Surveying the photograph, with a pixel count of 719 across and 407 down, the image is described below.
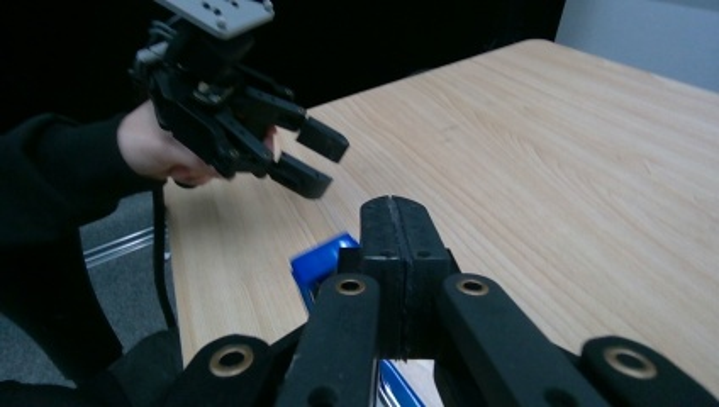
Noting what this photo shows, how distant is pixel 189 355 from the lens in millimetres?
249

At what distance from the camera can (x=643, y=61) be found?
0.952 meters

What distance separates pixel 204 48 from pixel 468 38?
31.69 inches

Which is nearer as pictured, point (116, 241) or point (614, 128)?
point (614, 128)

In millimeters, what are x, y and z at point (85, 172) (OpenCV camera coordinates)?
(-204, -23, 274)

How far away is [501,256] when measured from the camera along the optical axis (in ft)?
0.924

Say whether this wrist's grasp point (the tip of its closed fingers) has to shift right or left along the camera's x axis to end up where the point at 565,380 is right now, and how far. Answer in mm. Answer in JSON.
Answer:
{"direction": "right", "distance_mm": 18}

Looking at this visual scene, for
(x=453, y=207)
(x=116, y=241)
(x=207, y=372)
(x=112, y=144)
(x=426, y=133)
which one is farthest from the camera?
(x=116, y=241)

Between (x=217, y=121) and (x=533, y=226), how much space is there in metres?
0.253

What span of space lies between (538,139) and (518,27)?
713mm

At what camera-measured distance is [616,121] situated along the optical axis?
0.398 m

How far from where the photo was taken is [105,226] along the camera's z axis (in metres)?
1.353

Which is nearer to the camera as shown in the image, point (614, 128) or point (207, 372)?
point (207, 372)

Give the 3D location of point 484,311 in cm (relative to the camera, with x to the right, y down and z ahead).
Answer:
(2.1, 1.8, 6.3)

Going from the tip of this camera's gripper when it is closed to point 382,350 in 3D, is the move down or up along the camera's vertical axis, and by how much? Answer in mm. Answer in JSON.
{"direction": "down", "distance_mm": 25}

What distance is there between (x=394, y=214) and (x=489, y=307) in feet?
0.136

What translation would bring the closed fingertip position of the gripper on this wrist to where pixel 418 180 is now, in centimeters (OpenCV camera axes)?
(4.9, -2.9, 24.9)

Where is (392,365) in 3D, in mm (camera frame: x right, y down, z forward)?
(20, 96, 216)

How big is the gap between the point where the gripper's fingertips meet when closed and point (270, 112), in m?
0.203

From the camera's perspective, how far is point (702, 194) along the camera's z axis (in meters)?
0.306

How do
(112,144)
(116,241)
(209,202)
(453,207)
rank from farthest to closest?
(116,241) > (209,202) > (453,207) > (112,144)

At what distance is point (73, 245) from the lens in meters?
0.361

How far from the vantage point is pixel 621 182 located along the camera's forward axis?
0.327 meters

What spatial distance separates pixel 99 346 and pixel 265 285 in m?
0.284

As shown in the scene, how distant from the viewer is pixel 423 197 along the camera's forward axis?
342 millimetres

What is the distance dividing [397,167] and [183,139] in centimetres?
20.9
